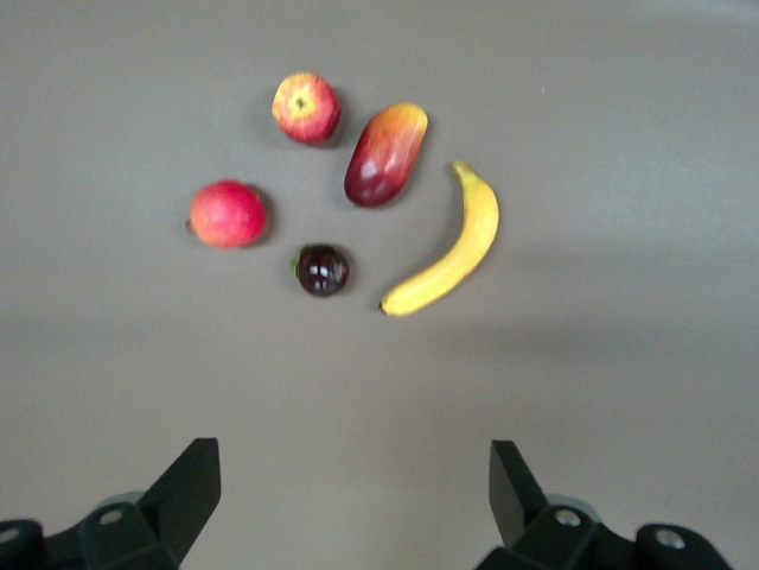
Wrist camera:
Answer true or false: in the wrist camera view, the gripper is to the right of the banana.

false

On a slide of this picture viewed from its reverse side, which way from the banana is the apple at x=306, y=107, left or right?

right

